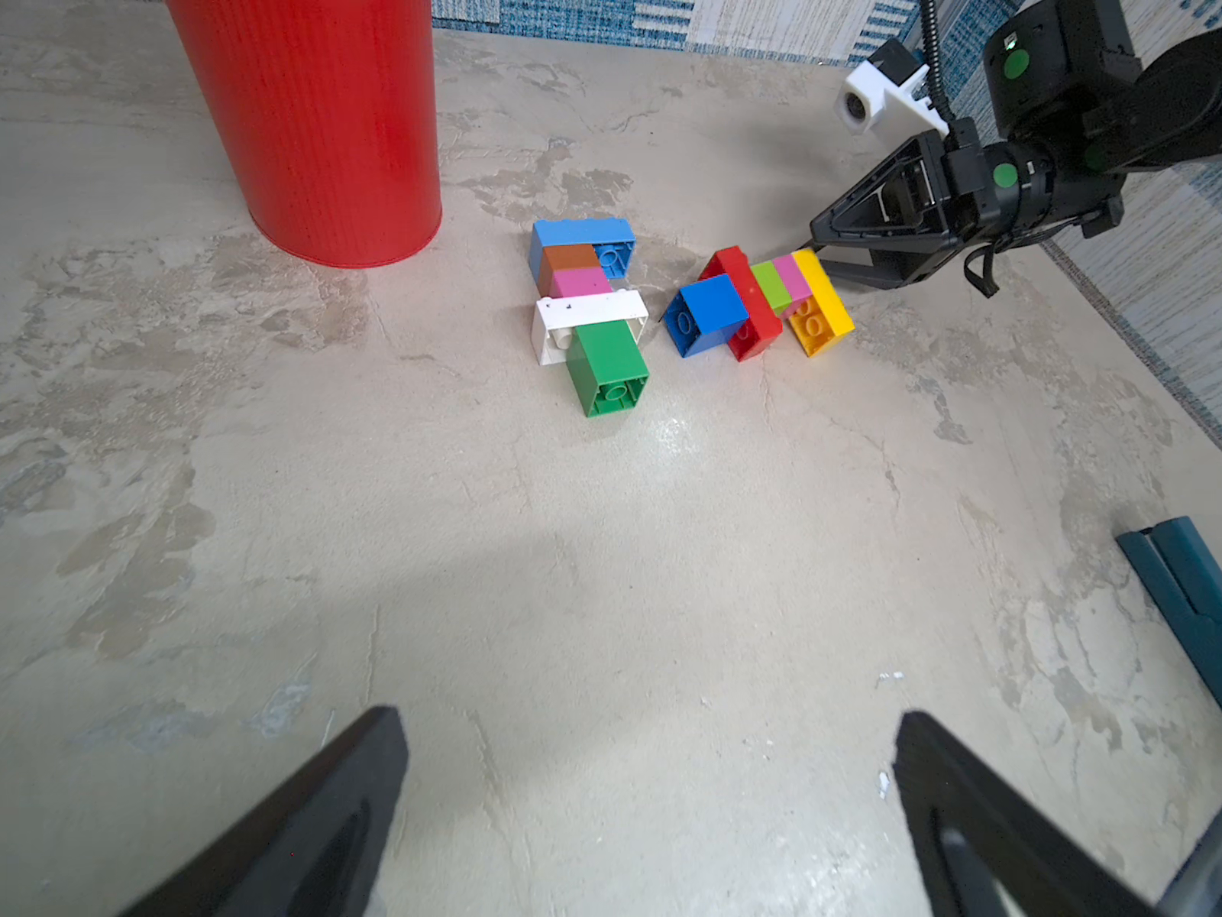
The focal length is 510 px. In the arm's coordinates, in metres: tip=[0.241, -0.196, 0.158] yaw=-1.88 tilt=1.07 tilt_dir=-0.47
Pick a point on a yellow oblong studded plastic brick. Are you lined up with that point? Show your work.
Yellow oblong studded plastic brick: pixel (819, 322)
Spot straight below the gripper: (554, 771)
Offset right in the image ≈ 0.154 m
Offset up in the image ≈ 0.257 m
Image right, in the arm's axes = (cos(yaw), sin(yaw)) = (cos(-1.88), sin(-1.88)) = (-0.304, -0.953)
Image up, in the arm's axes = (-sin(yaw), cos(yaw)) = (0.953, -0.304)
Move = offset right · image right + offset up · image up = 0.154 · (-0.304, -0.953) + 0.257 · (0.953, -0.304) = (0.198, -0.225) m
New position = tip + move = (0.241, -0.196) + (0.198, -0.225) = (0.439, -0.421) m
Length of the move = √(0.198² + (-0.225)²) = 0.300 m
Lined up (within 0.02 m)? 0.300 ≥ 0.02, so no
